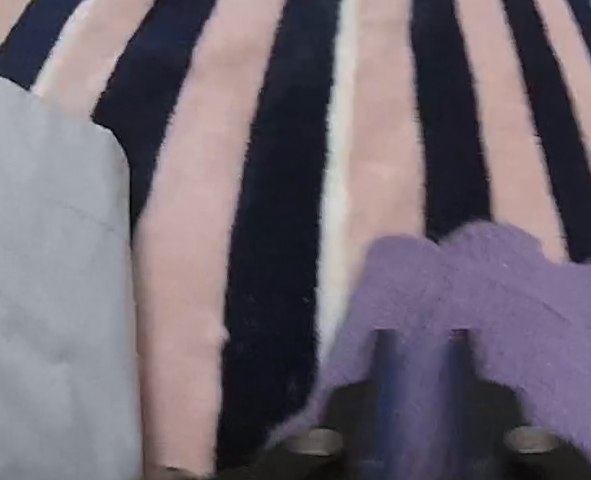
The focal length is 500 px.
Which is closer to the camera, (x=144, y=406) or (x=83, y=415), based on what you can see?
(x=83, y=415)

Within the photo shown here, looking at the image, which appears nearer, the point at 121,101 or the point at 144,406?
the point at 144,406

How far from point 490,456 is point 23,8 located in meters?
0.275

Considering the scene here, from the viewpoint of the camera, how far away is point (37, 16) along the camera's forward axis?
212 mm

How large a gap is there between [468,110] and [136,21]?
171 millimetres

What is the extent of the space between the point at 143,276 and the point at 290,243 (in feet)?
0.178

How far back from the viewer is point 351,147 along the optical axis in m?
0.204

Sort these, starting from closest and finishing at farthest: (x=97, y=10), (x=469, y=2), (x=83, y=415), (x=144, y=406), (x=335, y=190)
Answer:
1. (x=83, y=415)
2. (x=144, y=406)
3. (x=335, y=190)
4. (x=97, y=10)
5. (x=469, y=2)

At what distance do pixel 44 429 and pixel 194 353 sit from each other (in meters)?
0.058

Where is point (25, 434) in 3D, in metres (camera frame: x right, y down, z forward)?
(-0.072, 0.049, 0.107)

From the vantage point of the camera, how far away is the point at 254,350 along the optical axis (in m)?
0.160

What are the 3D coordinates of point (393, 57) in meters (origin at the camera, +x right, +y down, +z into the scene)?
(0.047, -0.092, 0.236)

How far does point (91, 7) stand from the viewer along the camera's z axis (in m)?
0.219

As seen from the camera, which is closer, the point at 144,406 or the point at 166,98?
the point at 144,406

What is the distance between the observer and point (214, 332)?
16.1 centimetres

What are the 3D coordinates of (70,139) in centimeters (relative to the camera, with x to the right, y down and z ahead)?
(-7.5, -3.0, 14.8)

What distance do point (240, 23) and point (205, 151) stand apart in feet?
0.262

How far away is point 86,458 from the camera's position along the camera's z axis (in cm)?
11.6

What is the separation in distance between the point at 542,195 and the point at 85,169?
0.191 meters

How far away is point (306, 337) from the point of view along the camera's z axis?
0.541 ft

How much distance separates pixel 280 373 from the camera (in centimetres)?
15.8

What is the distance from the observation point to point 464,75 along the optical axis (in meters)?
0.239

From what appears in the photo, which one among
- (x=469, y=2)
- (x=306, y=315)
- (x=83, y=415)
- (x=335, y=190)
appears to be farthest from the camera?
(x=469, y=2)
